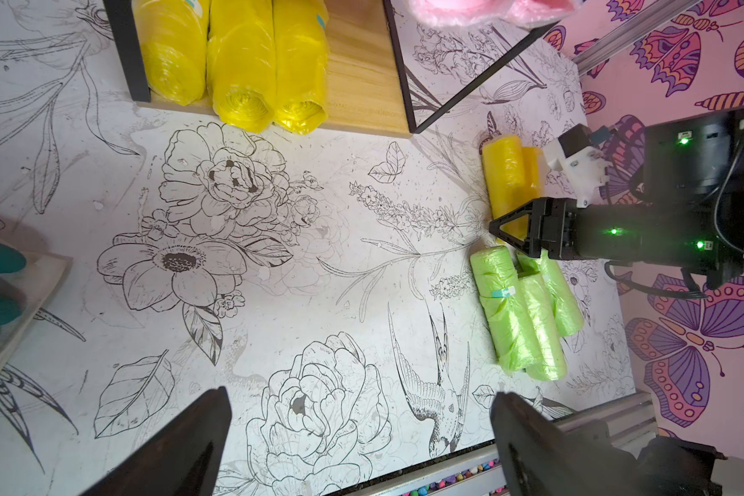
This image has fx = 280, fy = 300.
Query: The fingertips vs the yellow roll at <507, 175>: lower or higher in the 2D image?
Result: The fingertips are lower in the 2D image.
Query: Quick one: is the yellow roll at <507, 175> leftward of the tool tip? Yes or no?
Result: no
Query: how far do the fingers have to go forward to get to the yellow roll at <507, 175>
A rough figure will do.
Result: Close to 34 centimeters.
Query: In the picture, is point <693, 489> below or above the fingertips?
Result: Point <693, 489> appears below the fingertips in the picture.
